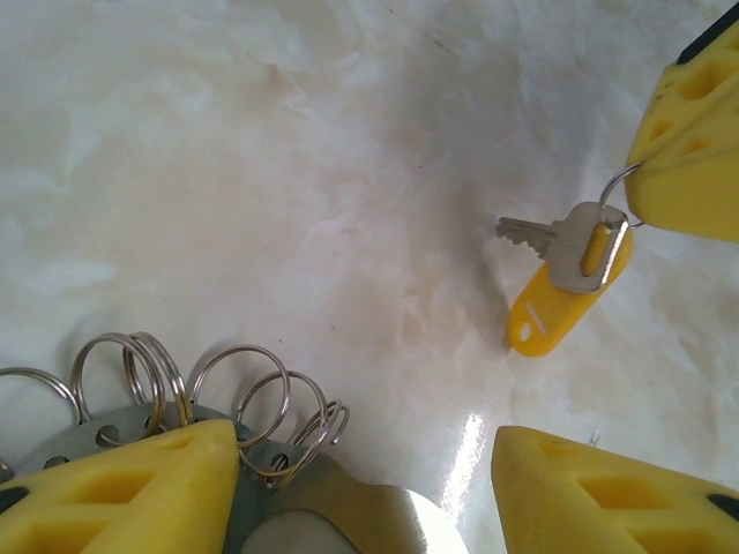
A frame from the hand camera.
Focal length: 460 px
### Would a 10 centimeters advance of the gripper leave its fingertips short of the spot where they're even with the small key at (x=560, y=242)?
Nope

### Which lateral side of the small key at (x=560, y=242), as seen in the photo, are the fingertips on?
Left

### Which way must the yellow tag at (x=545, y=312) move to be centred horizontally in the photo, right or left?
Left

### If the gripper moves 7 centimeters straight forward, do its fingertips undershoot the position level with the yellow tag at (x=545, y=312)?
Nope

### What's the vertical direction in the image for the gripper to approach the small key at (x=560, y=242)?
Up

